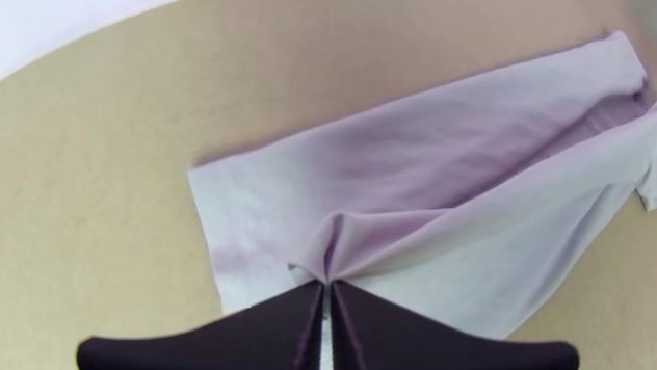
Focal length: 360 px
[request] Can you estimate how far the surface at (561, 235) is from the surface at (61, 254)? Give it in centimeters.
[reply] 40.5 cm
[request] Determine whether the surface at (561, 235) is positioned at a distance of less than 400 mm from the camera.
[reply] yes
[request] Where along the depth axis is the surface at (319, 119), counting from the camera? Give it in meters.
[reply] 0.276 m
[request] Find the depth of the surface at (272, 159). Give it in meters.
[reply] 0.257 m
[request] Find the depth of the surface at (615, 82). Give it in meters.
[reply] 0.359 m
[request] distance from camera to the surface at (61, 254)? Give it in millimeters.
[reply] 207 mm
